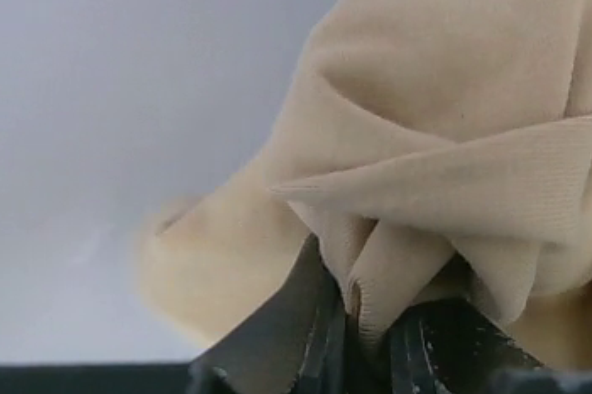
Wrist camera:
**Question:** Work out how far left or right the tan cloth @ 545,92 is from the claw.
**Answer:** 2.8cm right.

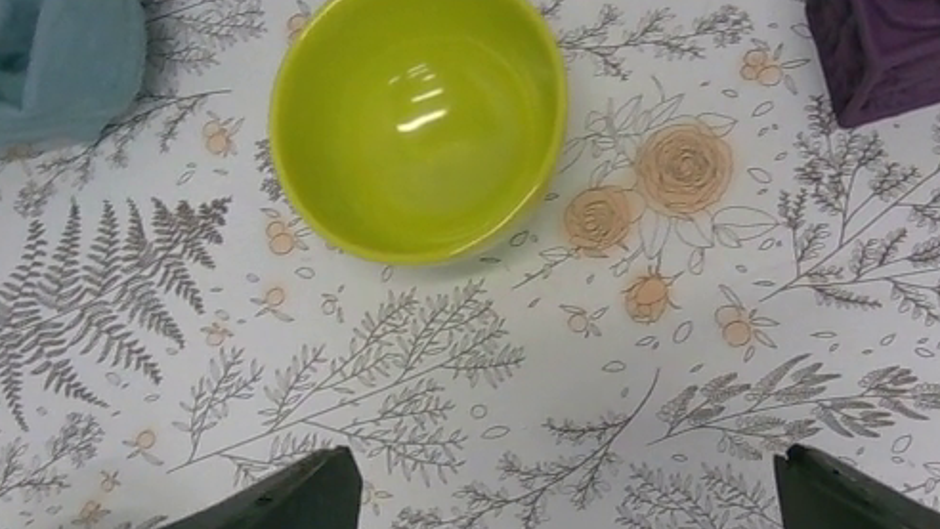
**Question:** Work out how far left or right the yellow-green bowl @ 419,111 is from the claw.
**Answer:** 6.1cm left.

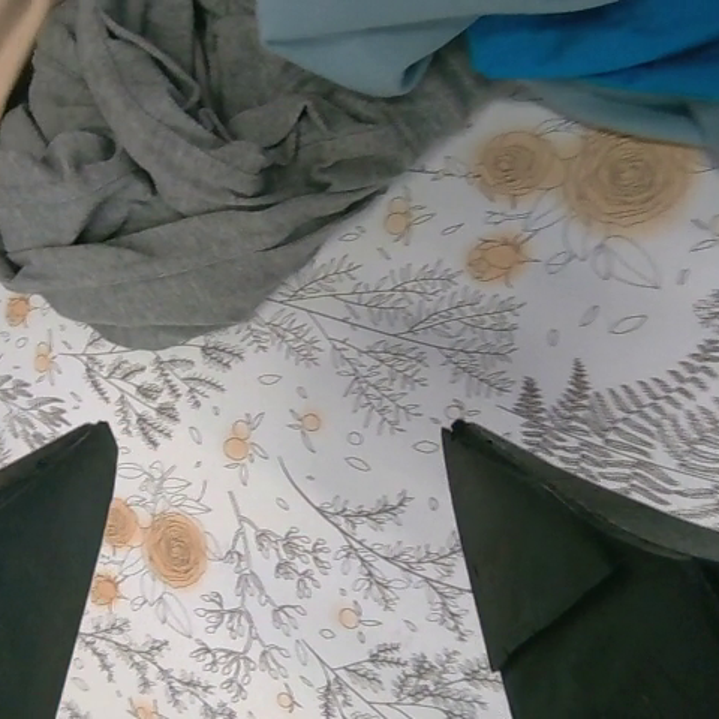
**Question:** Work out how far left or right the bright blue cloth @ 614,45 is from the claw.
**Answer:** 10.2cm right.

